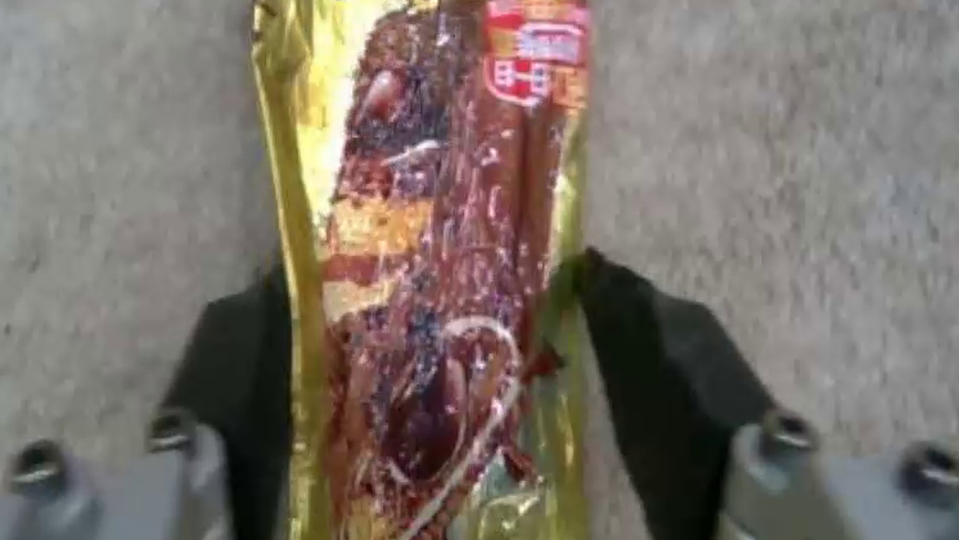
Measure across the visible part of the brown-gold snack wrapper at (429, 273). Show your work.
Real size ≈ 5.7 cm
Endpoints: (289, 274), (582, 272)
Size in the image = √((582 - 289)² + (274 - 272)²) = 293 px
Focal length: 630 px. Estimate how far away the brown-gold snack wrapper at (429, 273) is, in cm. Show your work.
Distance = focal length · real size / size in the image = 630 · 5.7 / 293 = 12.3 cm
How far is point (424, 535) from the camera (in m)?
0.114
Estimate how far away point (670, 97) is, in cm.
14.0
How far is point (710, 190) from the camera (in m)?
0.139
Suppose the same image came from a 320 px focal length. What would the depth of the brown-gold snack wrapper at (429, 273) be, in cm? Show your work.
Distance = focal length · real size / size in the image = 320 · 5.7 / 293 = 6.2 cm
